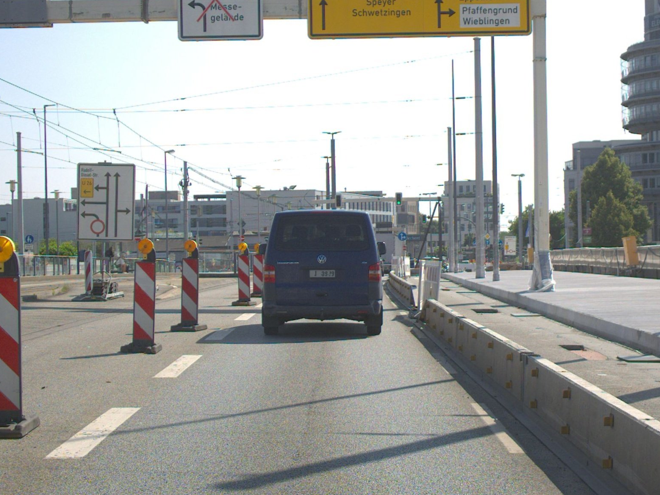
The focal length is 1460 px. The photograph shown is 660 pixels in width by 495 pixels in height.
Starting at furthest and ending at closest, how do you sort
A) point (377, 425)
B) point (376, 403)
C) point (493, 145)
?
point (493, 145)
point (376, 403)
point (377, 425)

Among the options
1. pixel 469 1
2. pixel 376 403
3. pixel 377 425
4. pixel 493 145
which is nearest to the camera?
pixel 377 425

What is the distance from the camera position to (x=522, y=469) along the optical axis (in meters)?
9.40

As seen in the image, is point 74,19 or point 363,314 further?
point 74,19

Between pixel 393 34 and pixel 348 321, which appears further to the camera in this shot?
pixel 393 34

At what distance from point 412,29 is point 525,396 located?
26.2 meters

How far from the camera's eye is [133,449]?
10481 mm

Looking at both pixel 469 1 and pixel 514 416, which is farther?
pixel 469 1

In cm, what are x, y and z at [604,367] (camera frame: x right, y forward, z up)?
(320, 1706, -140)

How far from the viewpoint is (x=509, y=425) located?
38.5 ft

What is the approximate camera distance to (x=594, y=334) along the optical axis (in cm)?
2437

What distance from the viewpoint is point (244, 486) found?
28.8 feet

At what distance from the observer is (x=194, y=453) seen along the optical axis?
10214 mm

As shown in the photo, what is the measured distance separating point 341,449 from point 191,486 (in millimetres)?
1727

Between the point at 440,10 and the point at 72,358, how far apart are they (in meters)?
22.1

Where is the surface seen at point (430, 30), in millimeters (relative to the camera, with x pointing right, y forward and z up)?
(2613, 37921, 5598)

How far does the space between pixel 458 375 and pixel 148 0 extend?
80.3 ft

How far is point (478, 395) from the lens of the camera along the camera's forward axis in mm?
14046

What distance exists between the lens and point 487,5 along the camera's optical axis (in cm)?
3790

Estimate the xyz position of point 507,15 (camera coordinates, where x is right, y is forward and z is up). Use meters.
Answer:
(4.60, 37.89, 5.98)

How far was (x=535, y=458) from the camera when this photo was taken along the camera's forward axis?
1005 cm

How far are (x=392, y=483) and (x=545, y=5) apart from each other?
30.4m

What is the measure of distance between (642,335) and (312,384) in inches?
326
